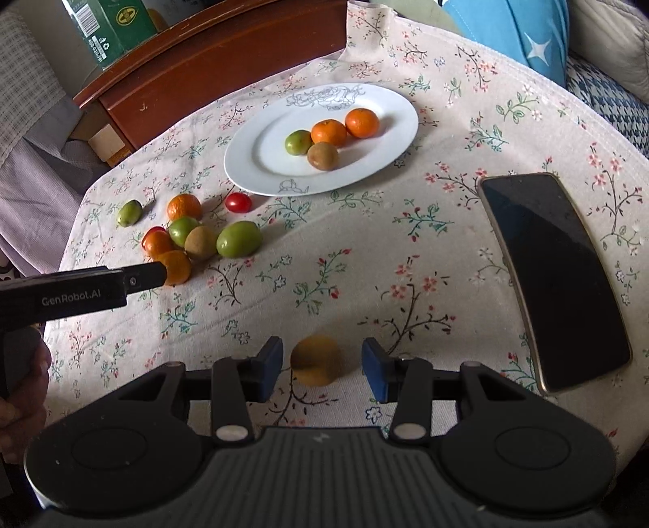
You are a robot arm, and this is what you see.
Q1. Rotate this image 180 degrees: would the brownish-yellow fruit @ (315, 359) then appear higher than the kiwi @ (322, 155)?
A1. Yes

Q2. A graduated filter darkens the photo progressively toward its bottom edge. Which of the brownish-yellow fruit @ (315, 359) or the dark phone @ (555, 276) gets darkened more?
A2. The brownish-yellow fruit

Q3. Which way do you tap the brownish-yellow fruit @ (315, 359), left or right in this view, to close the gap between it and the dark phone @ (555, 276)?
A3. Right

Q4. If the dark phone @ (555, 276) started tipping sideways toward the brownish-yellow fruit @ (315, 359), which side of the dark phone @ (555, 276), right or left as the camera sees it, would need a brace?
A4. Left

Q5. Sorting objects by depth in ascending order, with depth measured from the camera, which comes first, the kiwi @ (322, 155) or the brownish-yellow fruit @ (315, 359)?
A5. The brownish-yellow fruit

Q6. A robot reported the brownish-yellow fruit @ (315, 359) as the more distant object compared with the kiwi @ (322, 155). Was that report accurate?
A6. No

